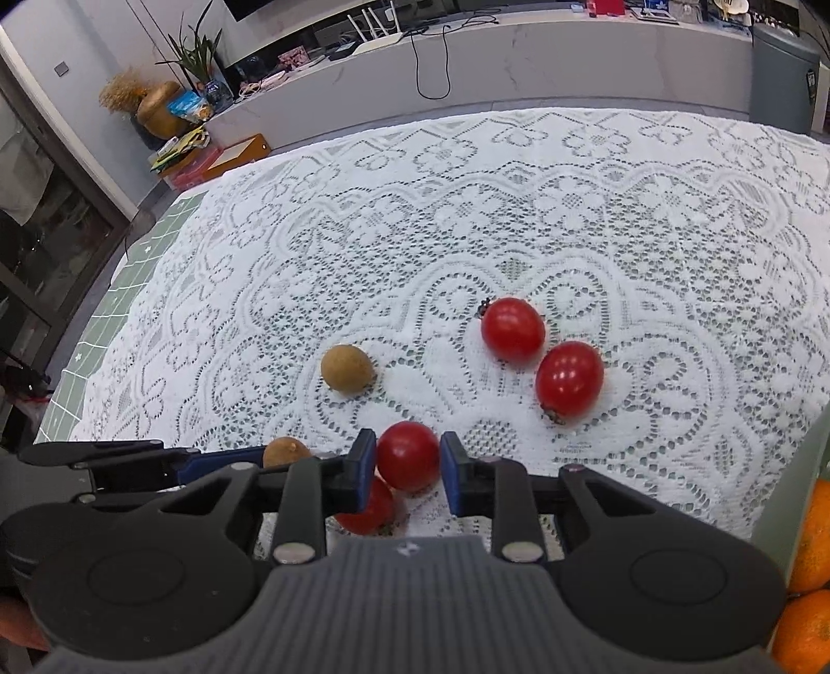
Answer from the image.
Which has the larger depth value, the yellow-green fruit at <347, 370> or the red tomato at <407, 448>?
the yellow-green fruit
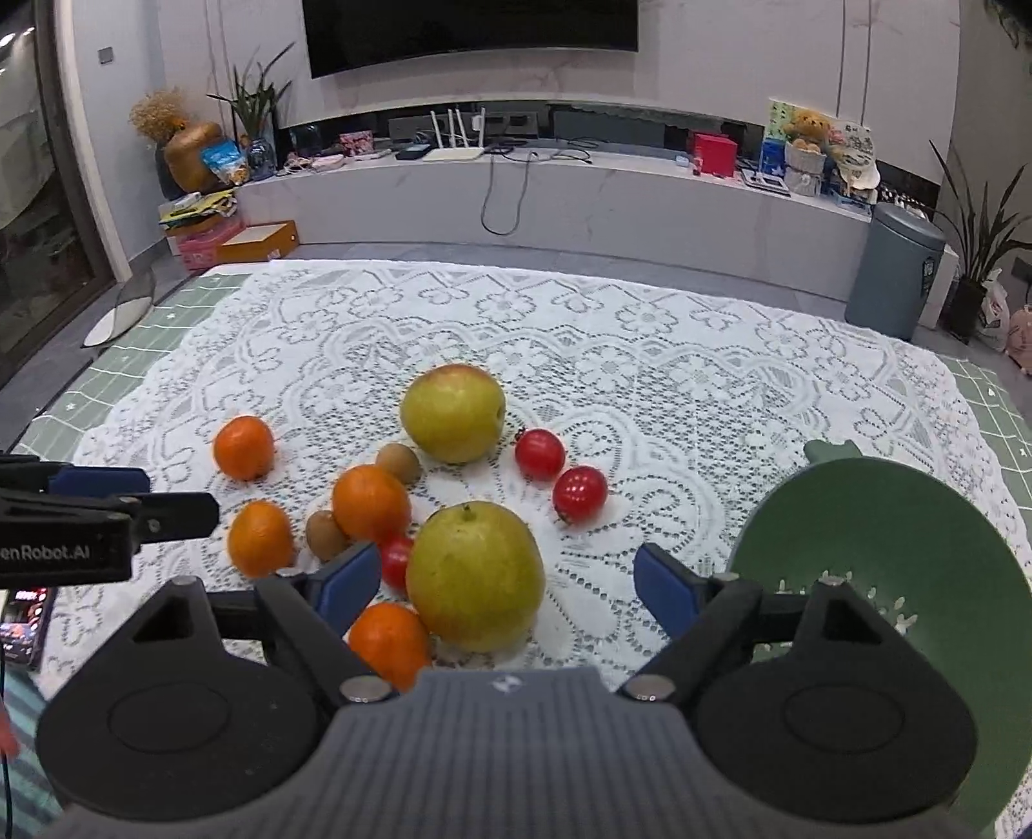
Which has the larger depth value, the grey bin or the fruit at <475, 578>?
the grey bin
